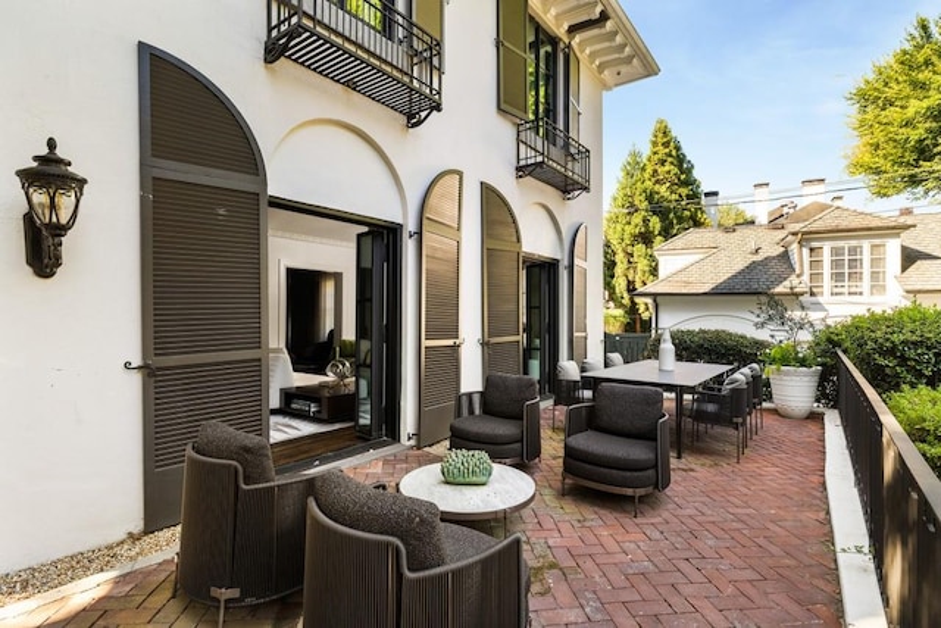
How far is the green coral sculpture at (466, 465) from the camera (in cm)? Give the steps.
Edges: (440, 467), (493, 467)
Actual size ≈ 34.6 cm
Size in pixels = 493 − 440 = 53 px
Focal length ≈ 470 px
Distance = focal length × actual size / size in pixels = 470 × 34.6 / 53 = 306.8 cm
